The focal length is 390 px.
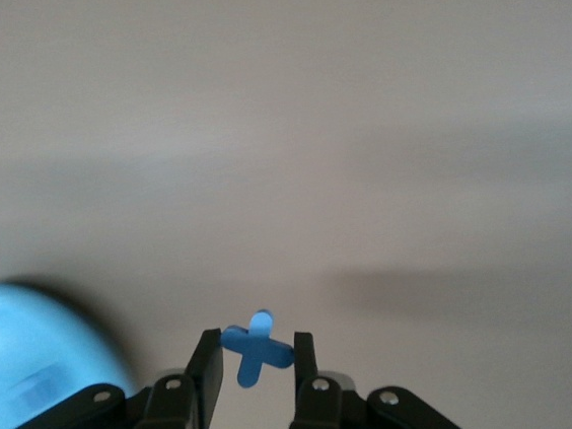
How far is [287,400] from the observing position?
25.1cm

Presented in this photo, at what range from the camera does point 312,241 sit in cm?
23.4

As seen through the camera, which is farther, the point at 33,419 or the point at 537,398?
the point at 537,398

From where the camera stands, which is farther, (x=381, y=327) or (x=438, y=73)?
(x=381, y=327)

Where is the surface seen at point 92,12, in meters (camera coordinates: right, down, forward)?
(-0.117, -0.122, 0.236)

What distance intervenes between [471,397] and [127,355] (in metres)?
0.222

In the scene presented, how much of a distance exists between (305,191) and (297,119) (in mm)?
42

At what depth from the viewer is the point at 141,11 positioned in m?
0.231

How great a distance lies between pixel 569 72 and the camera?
0.665ft

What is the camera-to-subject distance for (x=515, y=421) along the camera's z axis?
0.231m

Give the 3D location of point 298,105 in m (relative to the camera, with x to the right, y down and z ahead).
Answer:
(0.007, -0.062, 0.225)

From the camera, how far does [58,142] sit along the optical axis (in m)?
0.251

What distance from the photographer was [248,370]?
0.470ft

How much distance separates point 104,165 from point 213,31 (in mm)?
107

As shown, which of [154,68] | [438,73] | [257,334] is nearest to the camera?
[257,334]

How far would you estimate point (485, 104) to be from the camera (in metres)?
0.210

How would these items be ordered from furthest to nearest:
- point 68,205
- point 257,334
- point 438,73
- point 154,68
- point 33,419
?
point 68,205
point 154,68
point 438,73
point 257,334
point 33,419

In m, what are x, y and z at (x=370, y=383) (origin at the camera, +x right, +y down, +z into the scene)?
(0.052, 0.105, 0.241)

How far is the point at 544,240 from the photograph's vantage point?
21.5 cm

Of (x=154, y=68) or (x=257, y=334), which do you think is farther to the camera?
(x=154, y=68)

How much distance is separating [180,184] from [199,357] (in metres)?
0.131

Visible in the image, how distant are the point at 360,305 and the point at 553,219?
115 mm

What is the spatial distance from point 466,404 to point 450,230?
0.106 m
